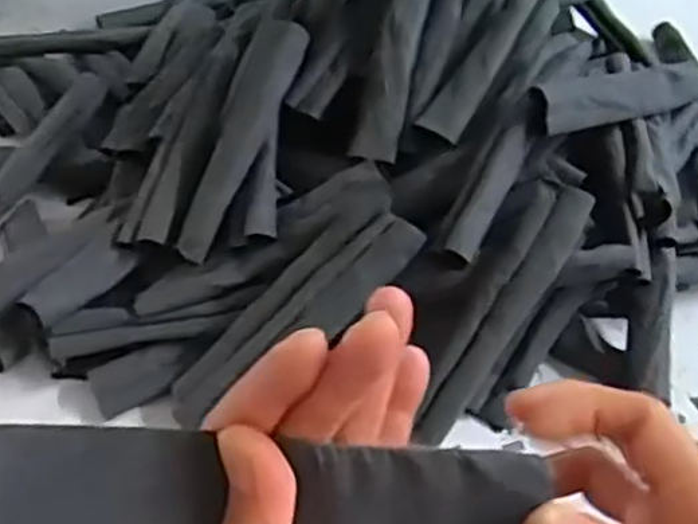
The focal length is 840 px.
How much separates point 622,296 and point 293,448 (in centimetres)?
38.5

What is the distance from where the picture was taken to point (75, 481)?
23.7cm

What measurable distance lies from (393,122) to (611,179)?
0.534 feet

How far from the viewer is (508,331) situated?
53.8cm

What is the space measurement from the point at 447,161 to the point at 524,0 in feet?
0.526

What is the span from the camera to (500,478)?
0.262 metres

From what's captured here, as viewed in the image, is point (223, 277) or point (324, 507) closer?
point (324, 507)

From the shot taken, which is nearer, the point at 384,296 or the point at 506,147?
the point at 384,296

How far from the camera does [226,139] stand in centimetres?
61.5

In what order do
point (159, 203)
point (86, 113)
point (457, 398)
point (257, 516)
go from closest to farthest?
point (257, 516), point (457, 398), point (159, 203), point (86, 113)

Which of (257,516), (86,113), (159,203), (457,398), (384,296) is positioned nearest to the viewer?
(257,516)

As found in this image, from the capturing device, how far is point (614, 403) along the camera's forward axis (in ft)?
0.962

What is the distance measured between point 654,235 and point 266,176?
0.907 ft

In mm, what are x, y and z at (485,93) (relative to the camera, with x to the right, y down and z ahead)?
(99, -122, 591)

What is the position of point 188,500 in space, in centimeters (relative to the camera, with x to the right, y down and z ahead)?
(-4.4, 6.6, 24.5)

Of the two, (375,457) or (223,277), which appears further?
(223,277)

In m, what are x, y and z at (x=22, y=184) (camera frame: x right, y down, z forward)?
(-0.255, -0.062, 0.694)

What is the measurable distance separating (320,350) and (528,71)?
0.423 m

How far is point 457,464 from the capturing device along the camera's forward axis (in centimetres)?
26.2

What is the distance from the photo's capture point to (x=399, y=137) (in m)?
0.589

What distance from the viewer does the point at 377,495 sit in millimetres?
259

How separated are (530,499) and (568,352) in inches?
13.31

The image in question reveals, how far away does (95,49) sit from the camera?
34.01 inches
